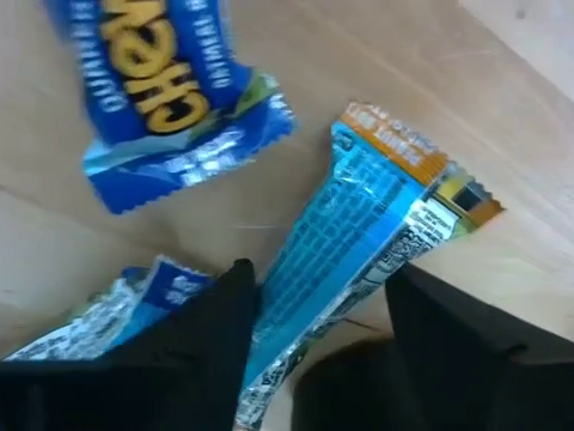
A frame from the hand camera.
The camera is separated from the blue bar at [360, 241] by 0.087 meters.
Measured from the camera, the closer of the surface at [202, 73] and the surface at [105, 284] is the surface at [202, 73].
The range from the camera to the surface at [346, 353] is 0.148 meters.
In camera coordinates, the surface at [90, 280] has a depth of 0.115 meters.
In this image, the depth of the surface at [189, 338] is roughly 0.065 meters.
